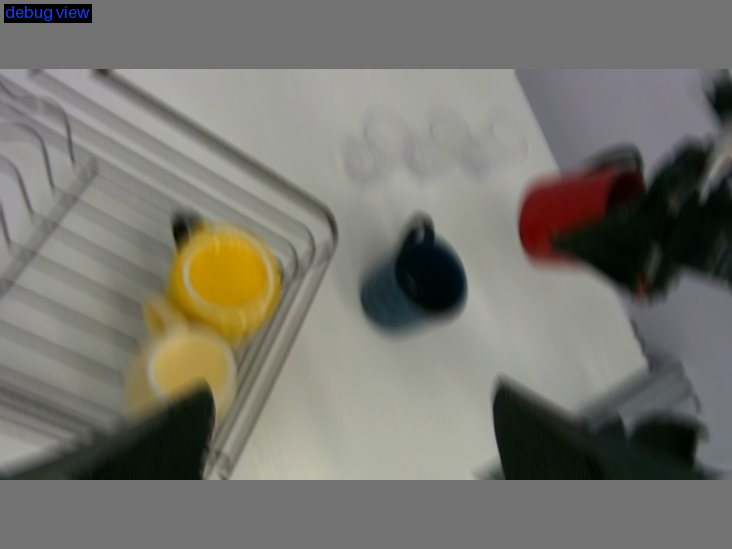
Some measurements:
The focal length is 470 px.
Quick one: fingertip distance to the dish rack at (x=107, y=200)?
~0.396 meters
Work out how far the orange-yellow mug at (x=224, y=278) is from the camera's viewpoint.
~0.357 meters
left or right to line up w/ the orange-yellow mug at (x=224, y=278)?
left
